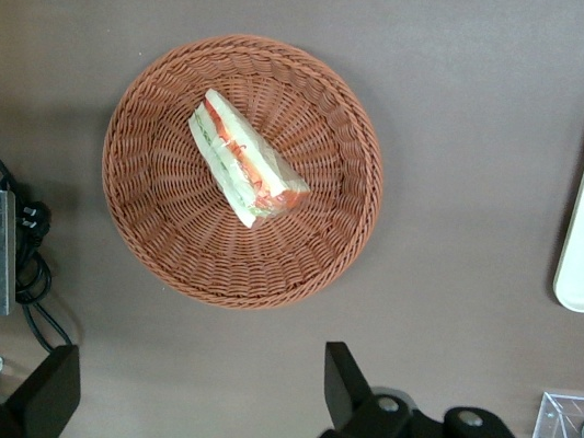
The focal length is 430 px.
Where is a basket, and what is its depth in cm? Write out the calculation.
Position in the image: (140, 230)
Edges: (102, 171), (381, 171)
Size in pixels = 381 − 102 = 279 px
True size ≈ 28.8 cm
Distance from the camera = focal length × true size ÷ size in pixels = 430 × 28.8 ÷ 279 = 44.4 cm
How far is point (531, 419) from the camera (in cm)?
53.8
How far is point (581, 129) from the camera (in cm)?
44.0
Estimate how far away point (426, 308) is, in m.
0.513
